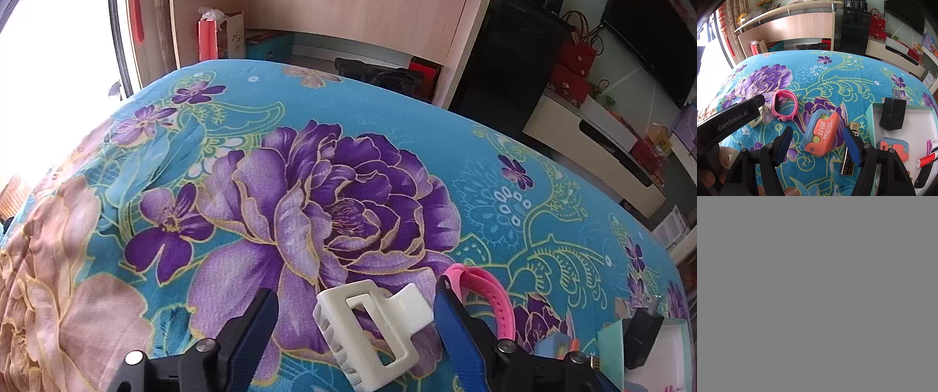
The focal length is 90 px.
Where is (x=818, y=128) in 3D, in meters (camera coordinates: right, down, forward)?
(0.002, 0.035, 0.125)

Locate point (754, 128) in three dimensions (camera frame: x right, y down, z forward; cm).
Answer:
(-11.9, 4.6, 14.1)

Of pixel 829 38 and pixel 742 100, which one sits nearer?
pixel 742 100

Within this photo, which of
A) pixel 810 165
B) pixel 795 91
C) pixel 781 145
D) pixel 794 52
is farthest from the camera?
pixel 794 52

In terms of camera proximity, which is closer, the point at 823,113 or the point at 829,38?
the point at 823,113

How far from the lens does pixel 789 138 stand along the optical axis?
3.81 inches

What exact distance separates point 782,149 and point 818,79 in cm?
16.5

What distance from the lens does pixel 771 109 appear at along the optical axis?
14.6 cm

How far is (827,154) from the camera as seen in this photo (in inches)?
4.74

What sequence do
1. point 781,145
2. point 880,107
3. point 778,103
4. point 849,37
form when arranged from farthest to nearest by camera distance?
point 849,37 > point 778,103 > point 880,107 > point 781,145

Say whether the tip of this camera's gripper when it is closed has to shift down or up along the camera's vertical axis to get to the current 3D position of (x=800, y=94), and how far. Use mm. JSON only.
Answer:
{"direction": "up", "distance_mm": 54}

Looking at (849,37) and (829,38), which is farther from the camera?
(829,38)

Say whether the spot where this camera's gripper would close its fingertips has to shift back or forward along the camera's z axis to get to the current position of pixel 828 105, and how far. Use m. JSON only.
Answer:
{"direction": "forward", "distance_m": 0.039}

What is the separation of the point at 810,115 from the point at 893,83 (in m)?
0.249

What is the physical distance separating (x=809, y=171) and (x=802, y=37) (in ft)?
4.813

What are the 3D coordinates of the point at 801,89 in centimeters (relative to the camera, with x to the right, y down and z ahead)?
(-3.2, -2.9, 18.8)

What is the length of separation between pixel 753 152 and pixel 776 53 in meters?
0.378

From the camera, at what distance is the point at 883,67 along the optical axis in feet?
0.761

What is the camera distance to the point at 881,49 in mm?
832

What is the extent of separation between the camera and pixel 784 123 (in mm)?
148

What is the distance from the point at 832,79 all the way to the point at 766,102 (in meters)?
0.154

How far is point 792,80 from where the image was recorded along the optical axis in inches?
8.10

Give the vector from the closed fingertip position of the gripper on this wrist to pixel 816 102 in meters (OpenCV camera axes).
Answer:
(-0.002, -0.038, 0.042)

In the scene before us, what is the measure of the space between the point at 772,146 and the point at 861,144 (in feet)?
0.273

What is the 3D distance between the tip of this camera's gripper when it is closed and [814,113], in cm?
2.6

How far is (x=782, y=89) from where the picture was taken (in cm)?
19.4

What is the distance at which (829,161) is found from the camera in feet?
0.371
